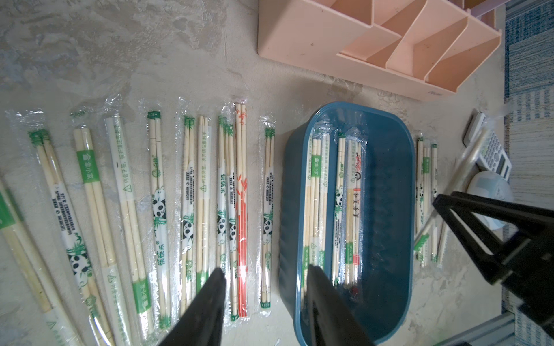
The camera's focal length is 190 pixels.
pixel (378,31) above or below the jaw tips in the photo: above
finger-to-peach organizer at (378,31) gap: 0.263m
